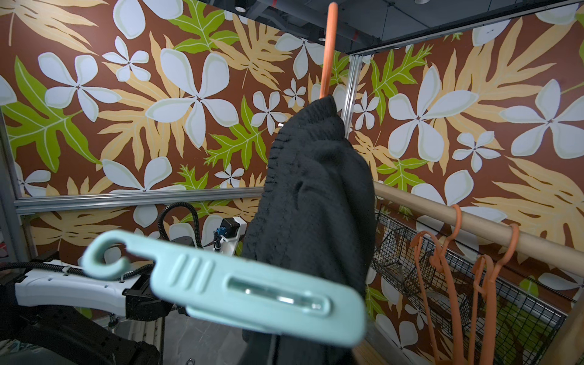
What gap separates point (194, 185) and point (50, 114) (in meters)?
0.360

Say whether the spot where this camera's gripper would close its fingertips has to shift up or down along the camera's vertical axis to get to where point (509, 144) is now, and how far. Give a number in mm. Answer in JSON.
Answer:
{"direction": "up", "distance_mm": 131}

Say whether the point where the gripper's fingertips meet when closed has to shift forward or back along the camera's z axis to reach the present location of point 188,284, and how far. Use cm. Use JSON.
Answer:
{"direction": "back", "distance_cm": 3.7}

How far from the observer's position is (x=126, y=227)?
2.089ft

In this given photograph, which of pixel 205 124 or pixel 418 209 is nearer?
pixel 418 209

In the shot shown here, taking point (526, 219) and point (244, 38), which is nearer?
point (526, 219)

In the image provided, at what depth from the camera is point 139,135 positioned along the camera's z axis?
58.3 cm

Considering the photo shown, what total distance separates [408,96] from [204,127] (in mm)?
671

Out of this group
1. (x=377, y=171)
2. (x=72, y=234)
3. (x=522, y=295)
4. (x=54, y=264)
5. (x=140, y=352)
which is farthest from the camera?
(x=377, y=171)

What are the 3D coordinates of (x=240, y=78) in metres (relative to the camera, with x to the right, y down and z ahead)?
(-0.163, -0.315, 0.665)

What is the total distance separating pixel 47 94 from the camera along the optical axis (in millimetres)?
476

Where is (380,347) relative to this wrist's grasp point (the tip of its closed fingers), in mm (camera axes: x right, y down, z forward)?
(311, 495, 626)

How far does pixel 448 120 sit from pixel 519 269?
0.370m

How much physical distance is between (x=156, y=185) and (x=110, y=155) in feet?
0.433

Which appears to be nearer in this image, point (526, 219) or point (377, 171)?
point (526, 219)

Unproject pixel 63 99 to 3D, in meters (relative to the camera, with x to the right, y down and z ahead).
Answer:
(-0.547, -0.185, 0.490)

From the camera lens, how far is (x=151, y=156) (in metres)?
0.611

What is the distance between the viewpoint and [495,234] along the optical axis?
1.001ft

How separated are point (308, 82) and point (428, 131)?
443mm

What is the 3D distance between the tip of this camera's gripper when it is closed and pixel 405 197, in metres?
0.382

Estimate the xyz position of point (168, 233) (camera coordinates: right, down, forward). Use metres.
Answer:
(-0.421, 0.167, 0.704)

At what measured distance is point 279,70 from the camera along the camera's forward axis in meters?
0.720

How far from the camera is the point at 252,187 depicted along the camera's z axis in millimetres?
802

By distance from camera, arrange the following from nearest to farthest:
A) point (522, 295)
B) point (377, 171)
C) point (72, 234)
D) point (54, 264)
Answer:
point (54, 264) → point (522, 295) → point (72, 234) → point (377, 171)

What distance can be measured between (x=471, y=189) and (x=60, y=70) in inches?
41.04

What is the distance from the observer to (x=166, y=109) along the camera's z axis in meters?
0.595

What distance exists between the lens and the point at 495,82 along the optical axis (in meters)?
0.483
